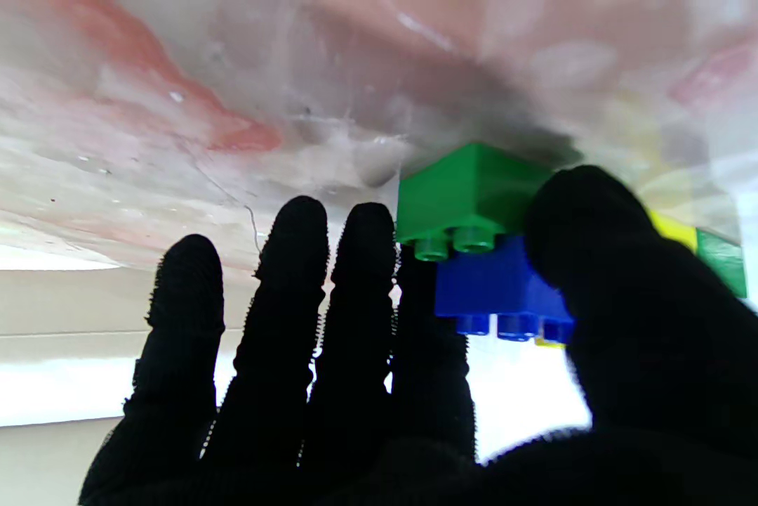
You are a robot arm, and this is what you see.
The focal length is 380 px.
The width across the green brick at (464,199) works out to 2.3 centimetres.
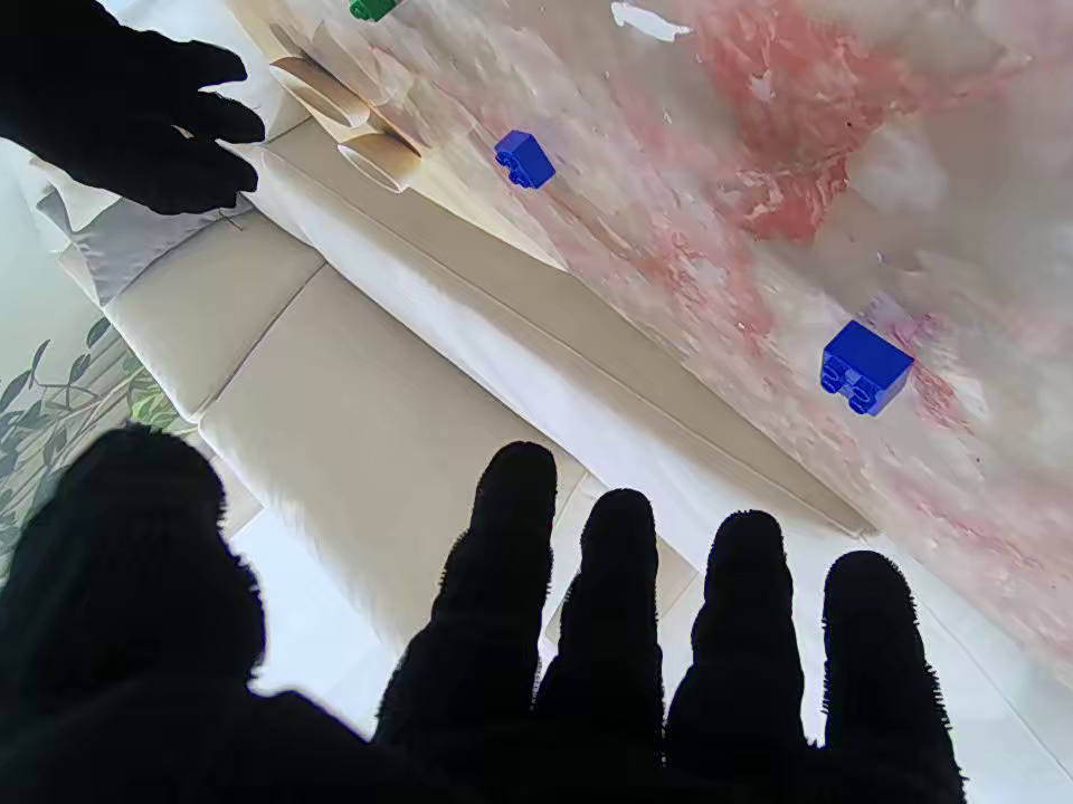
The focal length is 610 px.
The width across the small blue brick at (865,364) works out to 3.4 centimetres.
